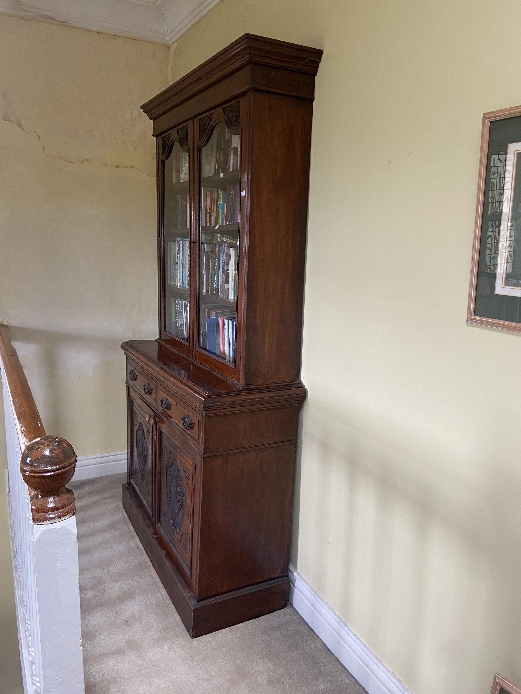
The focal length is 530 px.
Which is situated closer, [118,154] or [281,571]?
[281,571]

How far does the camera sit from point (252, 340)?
1.84m

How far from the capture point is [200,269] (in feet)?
7.07

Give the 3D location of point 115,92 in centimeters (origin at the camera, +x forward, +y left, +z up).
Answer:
(294, 80, 140)

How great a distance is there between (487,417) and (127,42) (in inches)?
110

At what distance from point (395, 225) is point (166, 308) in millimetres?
1393

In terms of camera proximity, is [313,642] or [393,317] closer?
[393,317]

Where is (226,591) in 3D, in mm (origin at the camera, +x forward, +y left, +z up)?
(1977, 124, -909)

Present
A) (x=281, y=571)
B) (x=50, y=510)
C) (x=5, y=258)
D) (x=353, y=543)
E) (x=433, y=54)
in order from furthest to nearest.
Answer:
(x=5, y=258) → (x=281, y=571) → (x=353, y=543) → (x=433, y=54) → (x=50, y=510)

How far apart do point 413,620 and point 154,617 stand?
3.29ft

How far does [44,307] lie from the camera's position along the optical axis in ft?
9.58

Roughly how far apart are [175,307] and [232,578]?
121 cm

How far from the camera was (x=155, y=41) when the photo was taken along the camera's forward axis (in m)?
3.00

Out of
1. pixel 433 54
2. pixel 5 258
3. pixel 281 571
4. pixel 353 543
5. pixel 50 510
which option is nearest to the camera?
pixel 50 510

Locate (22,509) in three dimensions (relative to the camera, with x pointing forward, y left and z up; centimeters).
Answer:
(114, 51, -35)

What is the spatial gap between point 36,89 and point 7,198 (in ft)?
1.90

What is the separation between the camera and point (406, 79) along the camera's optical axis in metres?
1.45

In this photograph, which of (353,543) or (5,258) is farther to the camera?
(5,258)

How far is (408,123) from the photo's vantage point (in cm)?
145

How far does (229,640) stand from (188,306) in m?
1.31

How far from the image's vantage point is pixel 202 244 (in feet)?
7.00

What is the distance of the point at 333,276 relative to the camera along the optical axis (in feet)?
5.89

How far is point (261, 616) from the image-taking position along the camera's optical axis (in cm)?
205
